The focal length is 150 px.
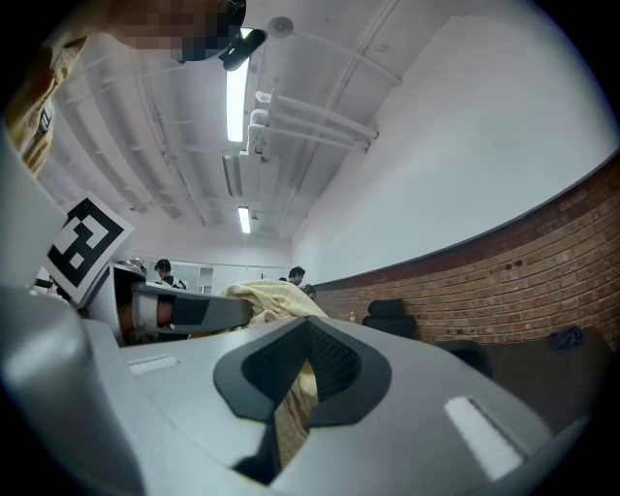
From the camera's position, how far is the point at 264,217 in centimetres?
367.8

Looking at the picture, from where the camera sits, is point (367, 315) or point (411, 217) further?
point (367, 315)

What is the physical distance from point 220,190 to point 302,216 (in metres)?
2.009

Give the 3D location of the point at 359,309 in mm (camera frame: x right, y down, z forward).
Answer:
(635, 817, 1723)

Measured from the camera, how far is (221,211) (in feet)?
11.839

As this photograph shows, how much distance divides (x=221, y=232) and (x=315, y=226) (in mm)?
3173

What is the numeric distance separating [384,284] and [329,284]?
1243 millimetres

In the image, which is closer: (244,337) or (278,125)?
(244,337)

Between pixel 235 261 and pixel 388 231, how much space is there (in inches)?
163.47

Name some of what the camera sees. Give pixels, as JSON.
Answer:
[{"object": "garment", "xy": [290, 412]}]

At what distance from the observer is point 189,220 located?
13.159 ft

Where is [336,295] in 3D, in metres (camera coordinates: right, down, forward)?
(0.433, 0.824, 2.290)

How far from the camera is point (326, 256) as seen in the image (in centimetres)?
244.8

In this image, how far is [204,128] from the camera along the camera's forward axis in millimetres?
1558

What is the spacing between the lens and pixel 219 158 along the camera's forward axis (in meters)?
2.113

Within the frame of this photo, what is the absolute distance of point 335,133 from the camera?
4.417 feet

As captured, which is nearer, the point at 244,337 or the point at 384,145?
the point at 244,337

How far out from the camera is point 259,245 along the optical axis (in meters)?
4.437
